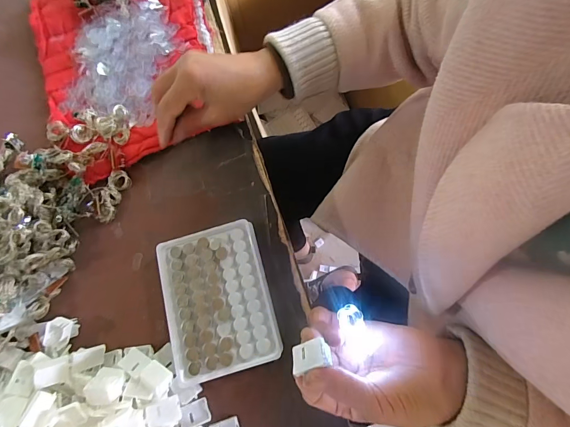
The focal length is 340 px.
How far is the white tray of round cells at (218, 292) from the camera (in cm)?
32.8
